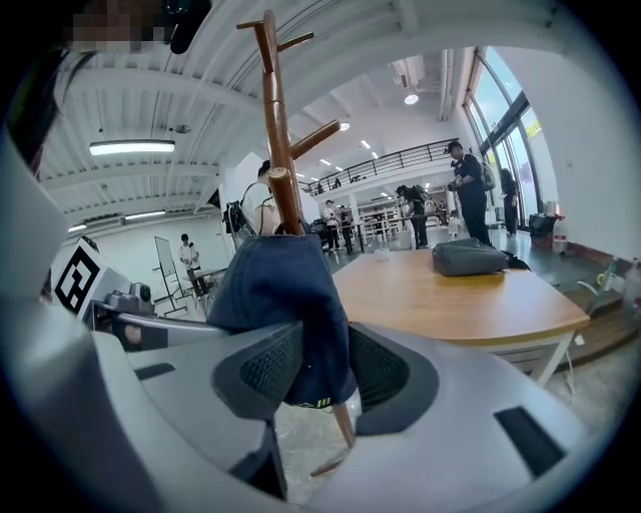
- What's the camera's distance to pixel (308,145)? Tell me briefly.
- Looks like 19 cm.
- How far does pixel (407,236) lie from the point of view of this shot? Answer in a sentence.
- It's roughly 331 cm from the lens.
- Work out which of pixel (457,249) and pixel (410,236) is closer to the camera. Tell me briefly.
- Pixel (457,249), by the look of it.
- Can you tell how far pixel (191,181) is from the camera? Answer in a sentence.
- I'd say 290 cm.
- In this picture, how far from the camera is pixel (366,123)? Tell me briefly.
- 511 cm or so.
